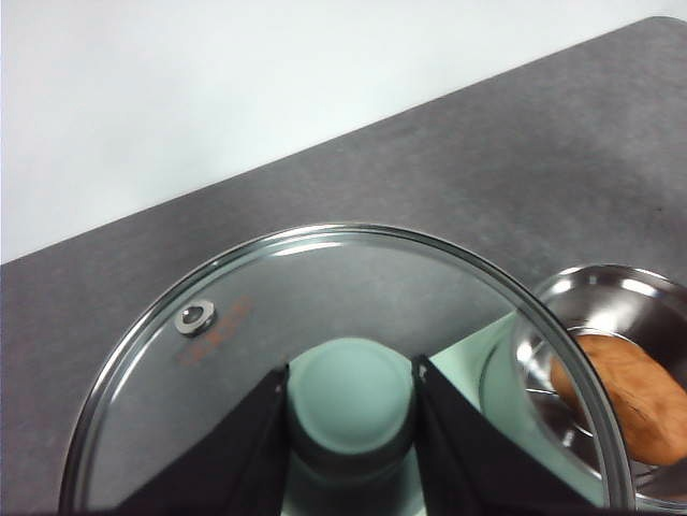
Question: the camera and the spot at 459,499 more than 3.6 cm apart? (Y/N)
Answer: Y

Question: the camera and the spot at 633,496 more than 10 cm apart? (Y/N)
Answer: Y

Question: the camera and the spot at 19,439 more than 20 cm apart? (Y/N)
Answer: Y

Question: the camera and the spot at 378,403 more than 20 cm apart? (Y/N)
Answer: N

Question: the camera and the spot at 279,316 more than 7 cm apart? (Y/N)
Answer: Y

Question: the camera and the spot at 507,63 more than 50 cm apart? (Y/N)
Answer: Y

